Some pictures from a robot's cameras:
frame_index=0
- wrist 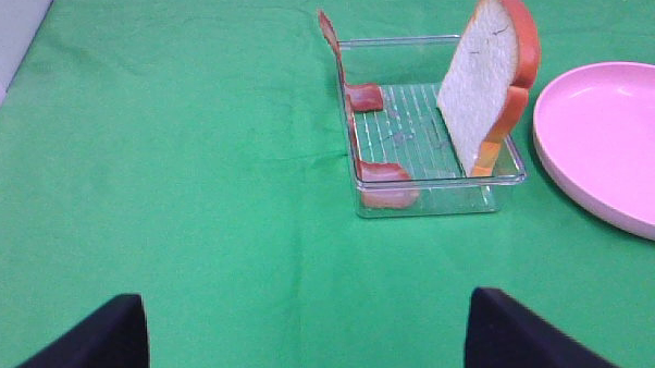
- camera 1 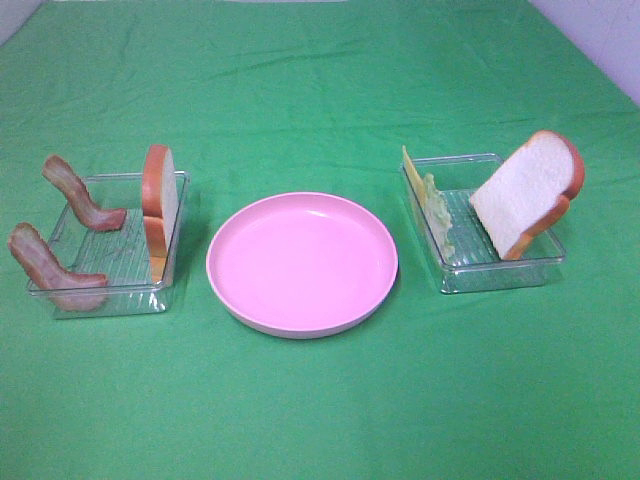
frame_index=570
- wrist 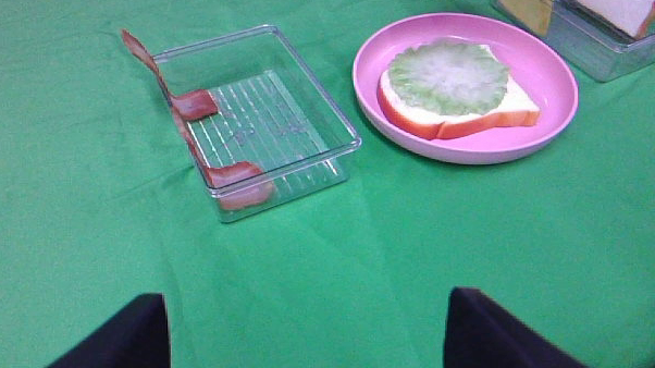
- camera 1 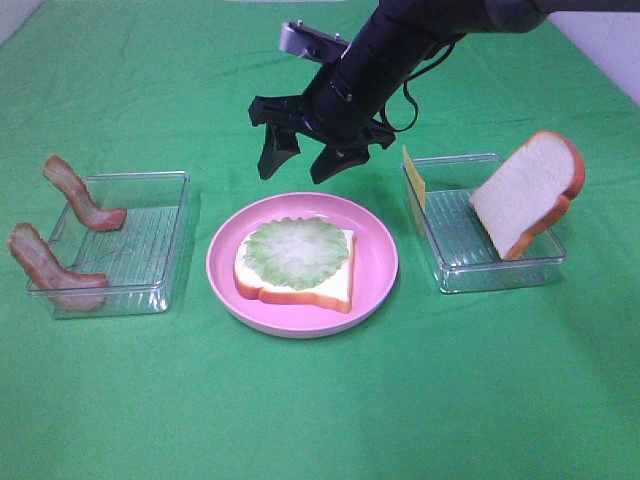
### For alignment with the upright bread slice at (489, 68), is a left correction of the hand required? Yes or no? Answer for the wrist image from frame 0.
No

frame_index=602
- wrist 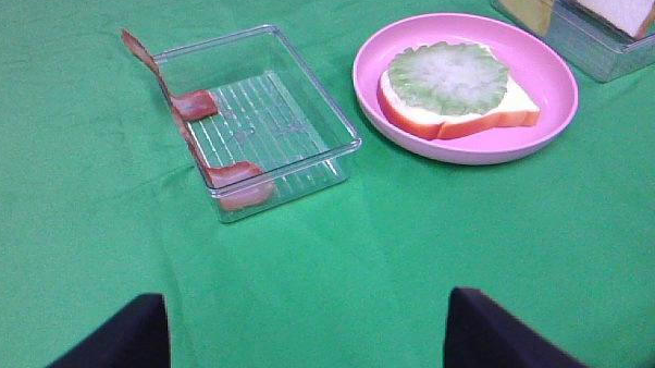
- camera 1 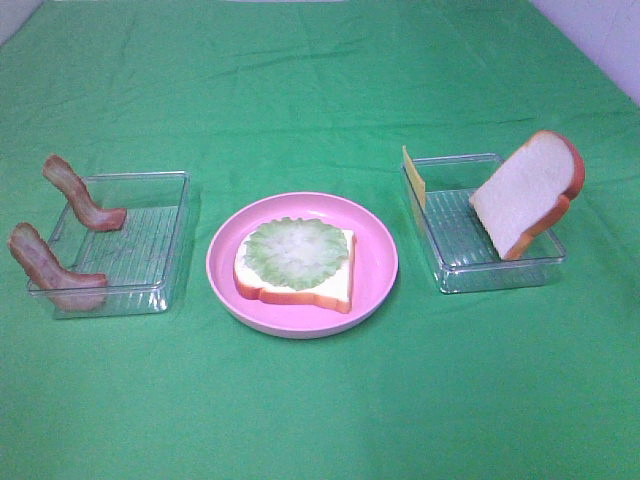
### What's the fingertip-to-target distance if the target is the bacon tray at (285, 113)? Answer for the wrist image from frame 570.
The bacon tray at (285, 113) lies roughly 42.1 cm from the fingertips.

